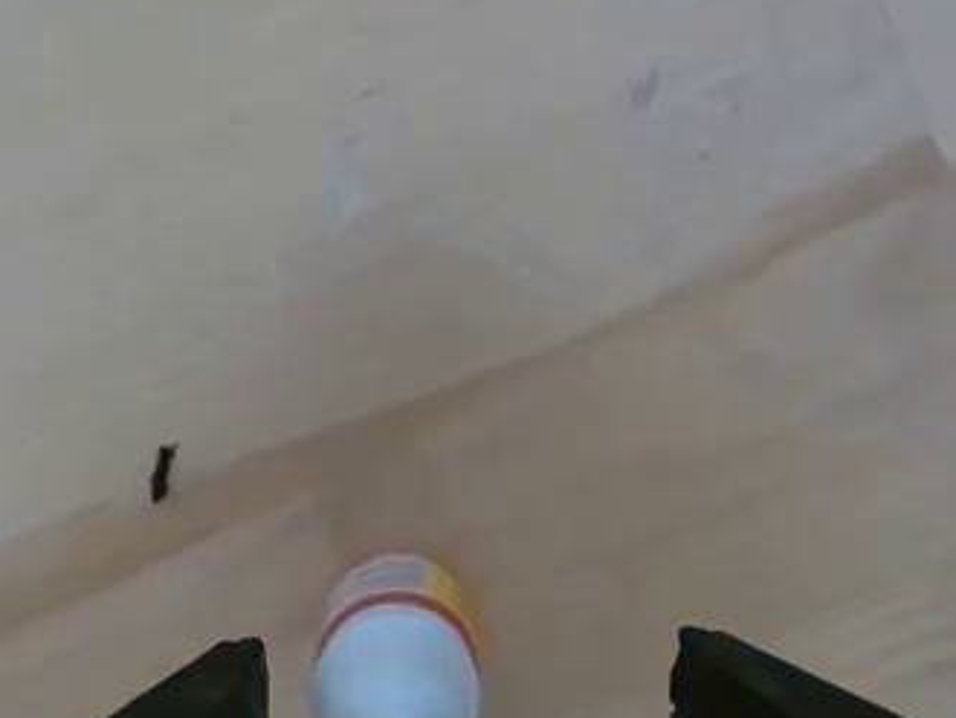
What is the distance between the camera and the small bottle near (398, 652)? I need it in cm. Roughly is fine.
About 10 centimetres from the camera.
